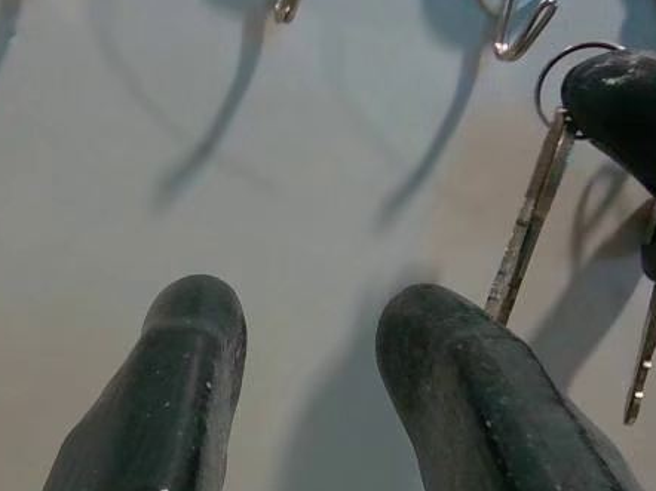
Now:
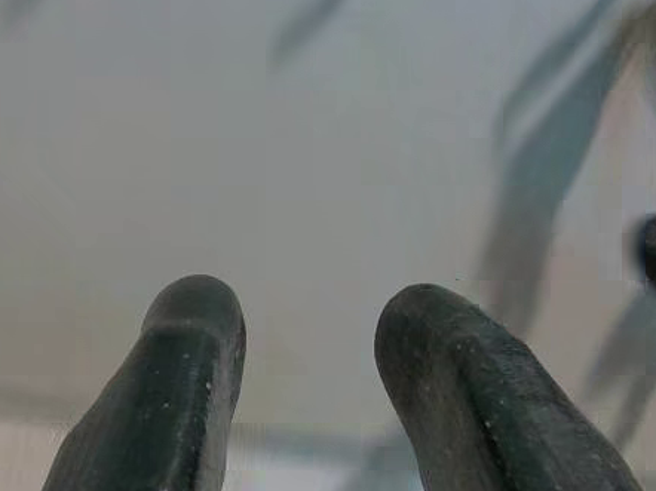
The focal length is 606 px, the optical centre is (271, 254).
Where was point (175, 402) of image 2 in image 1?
on the gripper
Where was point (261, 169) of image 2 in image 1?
hidden
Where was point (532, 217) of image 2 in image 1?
hidden
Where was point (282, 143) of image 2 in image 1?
hidden
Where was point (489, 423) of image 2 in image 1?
on the gripper
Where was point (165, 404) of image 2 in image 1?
on the gripper
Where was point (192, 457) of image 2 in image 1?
on the gripper
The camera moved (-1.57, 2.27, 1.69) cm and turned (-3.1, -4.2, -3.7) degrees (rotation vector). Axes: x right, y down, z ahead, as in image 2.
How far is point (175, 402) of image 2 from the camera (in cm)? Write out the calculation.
In image 1: it moves with the camera, so can't triangulate
Estimated depth ~ 6.5 cm
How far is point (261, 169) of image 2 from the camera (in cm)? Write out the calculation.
In image 1: hidden, so can't triangulate
Estimated depth ~ 15.7 cm
